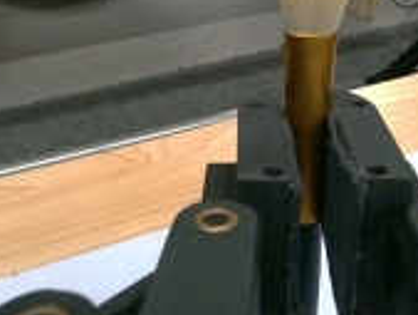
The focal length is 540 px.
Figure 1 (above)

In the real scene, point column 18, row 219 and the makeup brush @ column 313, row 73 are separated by 0.302 m, point to point.
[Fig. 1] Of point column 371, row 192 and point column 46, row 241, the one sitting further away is point column 46, row 241.
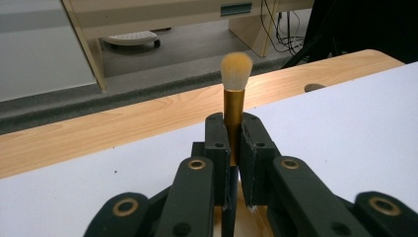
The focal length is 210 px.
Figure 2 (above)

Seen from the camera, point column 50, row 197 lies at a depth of 0.219 m.
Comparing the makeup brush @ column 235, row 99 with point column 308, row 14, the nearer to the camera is the makeup brush @ column 235, row 99.
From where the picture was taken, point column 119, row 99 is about 1.261 m away.
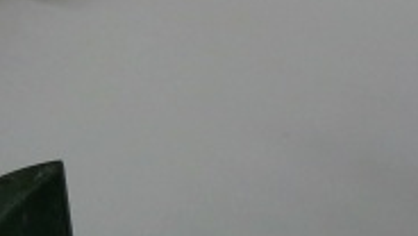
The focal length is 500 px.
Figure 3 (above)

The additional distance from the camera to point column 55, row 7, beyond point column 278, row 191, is 0.138 m.
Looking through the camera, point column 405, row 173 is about 0.208 m away.
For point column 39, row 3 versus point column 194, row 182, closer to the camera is point column 194, row 182.
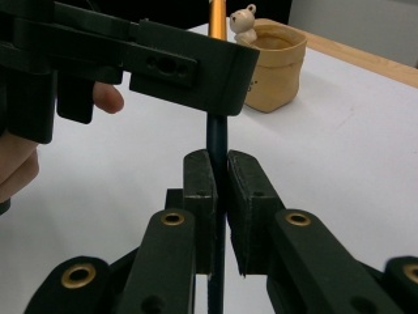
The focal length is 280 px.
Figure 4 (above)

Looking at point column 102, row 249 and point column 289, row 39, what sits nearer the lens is point column 102, row 249.
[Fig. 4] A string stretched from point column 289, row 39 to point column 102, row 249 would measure 0.294 m.
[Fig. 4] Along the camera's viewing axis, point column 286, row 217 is 0.069 m out.
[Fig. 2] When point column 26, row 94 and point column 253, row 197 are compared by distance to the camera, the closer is point column 253, row 197.
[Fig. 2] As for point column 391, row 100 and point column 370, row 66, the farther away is point column 370, row 66.
